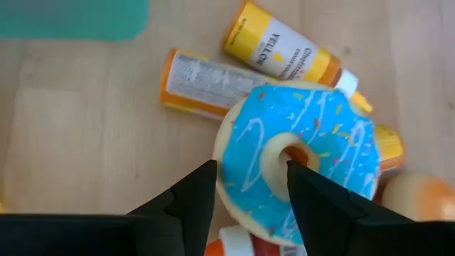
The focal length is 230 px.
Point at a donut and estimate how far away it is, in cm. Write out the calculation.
Location: (294, 123)
Opposite edges: (223, 202), (359, 112)
Apparent size = √((359 - 223)² + (202 - 112)²) = 163 px
Real size ≈ 7.7 cm
Depth = focal length × real size / apparent size = 230 × 7.7 / 163 = 10.9 cm
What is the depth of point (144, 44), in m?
0.157
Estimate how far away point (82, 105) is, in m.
0.142
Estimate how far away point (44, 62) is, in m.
0.139
